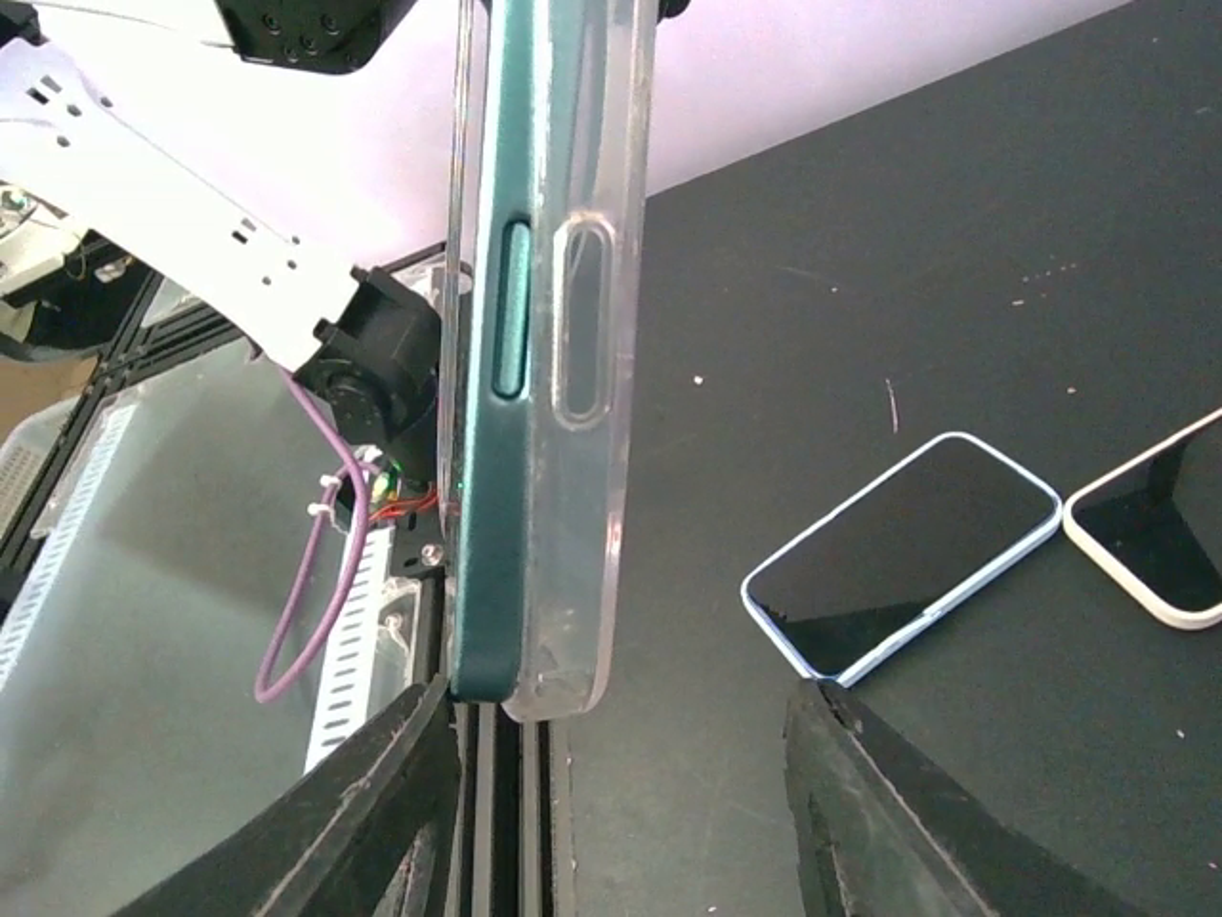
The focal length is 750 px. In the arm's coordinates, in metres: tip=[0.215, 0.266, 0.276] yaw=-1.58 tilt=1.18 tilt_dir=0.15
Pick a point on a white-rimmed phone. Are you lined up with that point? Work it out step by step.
White-rimmed phone: at (1158, 535)
Going straight down, the gripper lands at: (625, 721)
Offset right in the picture ~ 0.164 m
Offset up in the picture ~ 0.157 m
Picture right, in the arm's axes = (cos(yaw), sin(yaw)) = (cos(-1.58), sin(-1.58)) = (-0.009, -1.000)
Picture up, in the arm's axes = (-sin(yaw), cos(yaw)) = (1.000, -0.009)
Move = offset right * picture right + offset up * picture up = 0.164 * (-0.009, -1.000) + 0.157 * (1.000, -0.009) = (0.156, -0.165) m
Target = tip + move = (0.215, 0.266) + (0.156, -0.165) = (0.371, 0.101) m
Distance to move = sqrt(0.156**2 + (-0.165)**2) = 0.227 m
Lined up (within 0.02 m)? 0.227 >= 0.02, so no
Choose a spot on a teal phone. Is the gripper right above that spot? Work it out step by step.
Teal phone: at (491, 383)
Going straight down, the gripper lands at: (625, 721)
Offset right in the picture ~ 0.003 m
Offset up in the picture ~ 0.018 m
Picture right, in the arm's axes = (cos(yaw), sin(yaw)) = (cos(-1.58), sin(-1.58)) = (-0.009, -1.000)
Picture up, in the arm's axes = (-sin(yaw), cos(yaw)) = (1.000, -0.009)
Move = offset right * picture right + offset up * picture up = 0.003 * (-0.009, -1.000) + 0.018 * (1.000, -0.009) = (0.018, -0.003) m
Target = tip + move = (0.215, 0.266) + (0.018, -0.003) = (0.233, 0.263) m
Distance to move = sqrt(0.018**2 + (-0.003)**2) = 0.018 m
Lined up (within 0.02 m)? 0.018 < 0.02, so yes
